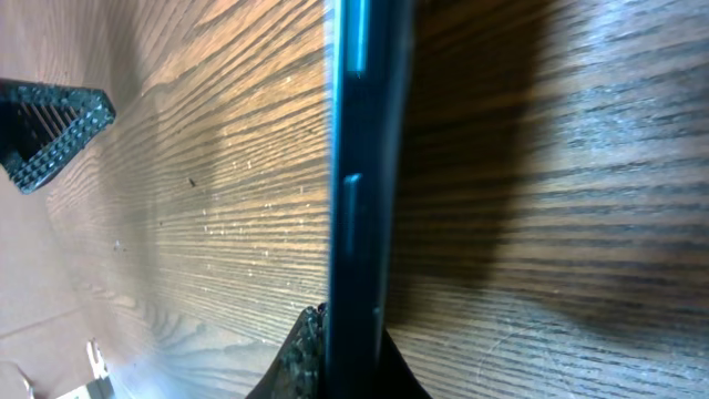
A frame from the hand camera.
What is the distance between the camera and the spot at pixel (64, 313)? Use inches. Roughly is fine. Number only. 27
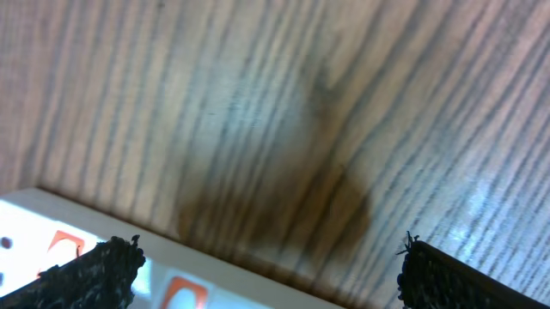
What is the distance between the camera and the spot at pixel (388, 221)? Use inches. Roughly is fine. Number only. 5
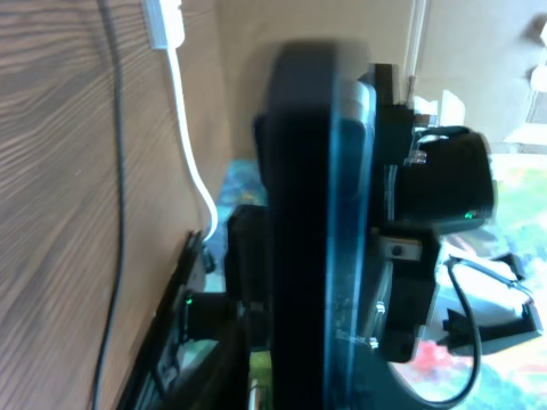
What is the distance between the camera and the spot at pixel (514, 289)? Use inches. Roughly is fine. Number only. 15
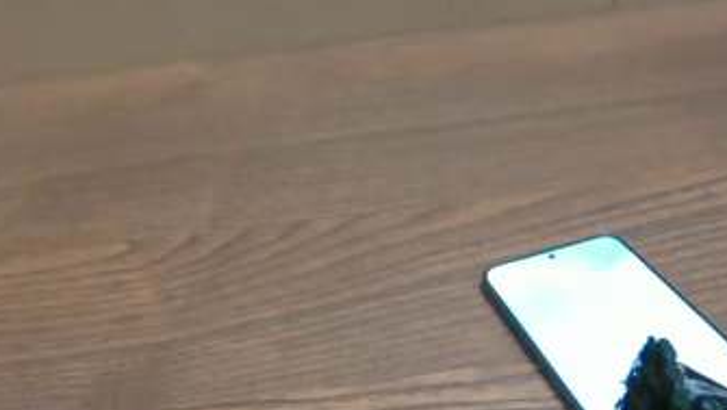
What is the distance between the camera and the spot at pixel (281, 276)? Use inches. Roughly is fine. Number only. 14
